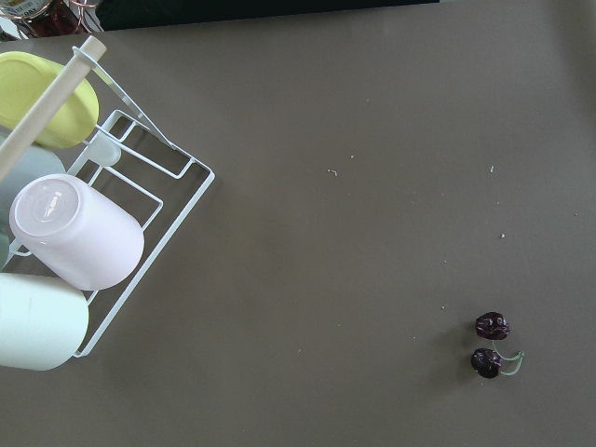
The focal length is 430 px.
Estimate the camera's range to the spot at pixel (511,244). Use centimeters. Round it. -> 44 cm
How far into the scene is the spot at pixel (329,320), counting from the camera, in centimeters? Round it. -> 43 cm
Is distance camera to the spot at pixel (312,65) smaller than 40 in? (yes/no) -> yes
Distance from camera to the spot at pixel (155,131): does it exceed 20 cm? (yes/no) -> yes
